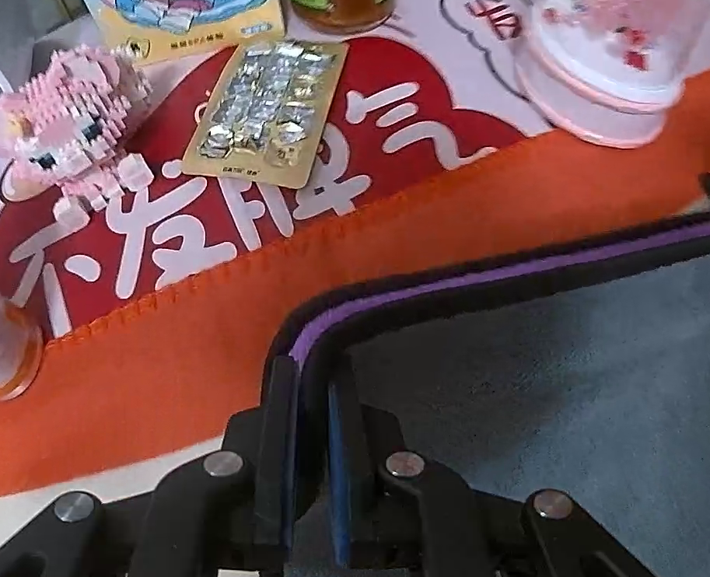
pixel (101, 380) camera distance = 20.0 cm
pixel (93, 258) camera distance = 22.6 cm
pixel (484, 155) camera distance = 24.5 cm
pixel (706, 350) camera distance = 17.4 cm
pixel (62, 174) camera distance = 20.2 cm
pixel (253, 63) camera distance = 26.5 cm
